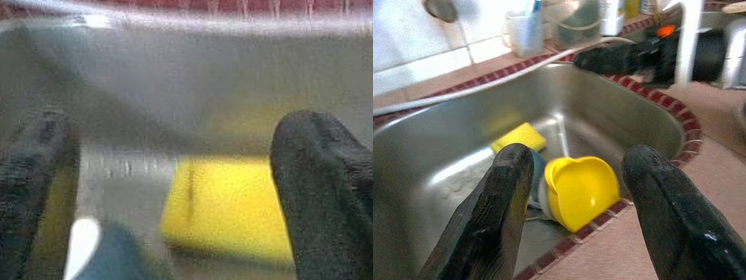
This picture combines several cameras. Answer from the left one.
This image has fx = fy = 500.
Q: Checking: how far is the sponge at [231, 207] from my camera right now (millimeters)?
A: 347 millimeters
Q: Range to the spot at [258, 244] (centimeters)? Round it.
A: 33 centimeters
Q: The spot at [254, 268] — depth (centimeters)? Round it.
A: 34 centimeters
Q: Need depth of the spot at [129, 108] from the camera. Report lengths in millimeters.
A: 375 millimeters
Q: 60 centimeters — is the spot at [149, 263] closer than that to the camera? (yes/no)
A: yes
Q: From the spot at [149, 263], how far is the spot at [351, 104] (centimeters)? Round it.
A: 15 centimeters
